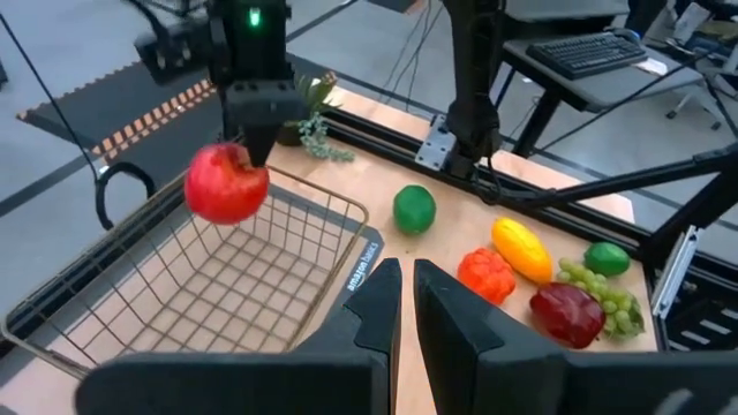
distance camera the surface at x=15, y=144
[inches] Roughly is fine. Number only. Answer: 66
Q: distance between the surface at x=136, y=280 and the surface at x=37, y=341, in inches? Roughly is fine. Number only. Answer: 4
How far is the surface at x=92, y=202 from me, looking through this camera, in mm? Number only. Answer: 1535
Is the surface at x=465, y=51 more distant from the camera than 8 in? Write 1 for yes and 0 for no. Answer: 1
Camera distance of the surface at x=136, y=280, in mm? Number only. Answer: 460
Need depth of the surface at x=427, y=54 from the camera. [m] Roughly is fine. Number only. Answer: 3.07
